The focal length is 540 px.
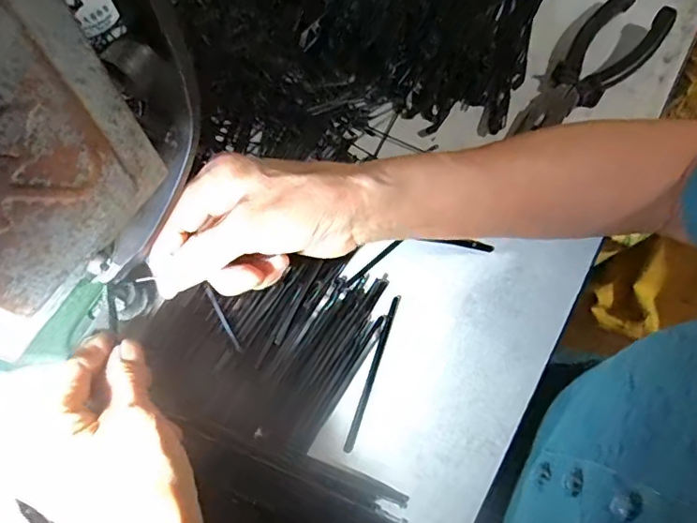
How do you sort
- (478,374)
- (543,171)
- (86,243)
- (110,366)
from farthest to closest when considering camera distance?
1. (478,374)
2. (543,171)
3. (110,366)
4. (86,243)

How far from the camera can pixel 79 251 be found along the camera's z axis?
18.6cm

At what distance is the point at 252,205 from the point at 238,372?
115mm

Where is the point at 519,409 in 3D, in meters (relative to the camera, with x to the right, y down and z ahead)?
(0.103, 0.089, 0.327)

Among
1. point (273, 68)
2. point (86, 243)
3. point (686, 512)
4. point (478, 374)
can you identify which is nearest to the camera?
point (86, 243)

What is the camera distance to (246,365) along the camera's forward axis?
12.88 inches

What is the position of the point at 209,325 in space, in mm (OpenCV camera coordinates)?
(-84, 39, 326)

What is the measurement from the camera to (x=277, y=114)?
1.295ft

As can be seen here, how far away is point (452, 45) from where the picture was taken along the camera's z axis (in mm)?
401

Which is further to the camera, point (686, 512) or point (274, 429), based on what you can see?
point (274, 429)

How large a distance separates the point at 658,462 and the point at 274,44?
353 millimetres

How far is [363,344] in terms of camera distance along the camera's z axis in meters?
0.343

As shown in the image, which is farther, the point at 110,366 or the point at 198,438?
the point at 198,438

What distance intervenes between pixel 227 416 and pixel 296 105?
0.731 feet

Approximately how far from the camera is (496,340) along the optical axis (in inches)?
13.49

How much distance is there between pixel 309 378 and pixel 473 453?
107mm

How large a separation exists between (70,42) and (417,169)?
0.563ft

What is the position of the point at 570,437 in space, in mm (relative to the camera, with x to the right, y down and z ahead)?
(114, 91, 279)

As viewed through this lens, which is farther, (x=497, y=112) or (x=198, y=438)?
(x=497, y=112)

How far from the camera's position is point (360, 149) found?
38.7 cm

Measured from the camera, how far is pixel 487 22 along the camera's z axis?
41.9 centimetres

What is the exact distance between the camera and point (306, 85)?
402 millimetres

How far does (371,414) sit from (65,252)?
208mm
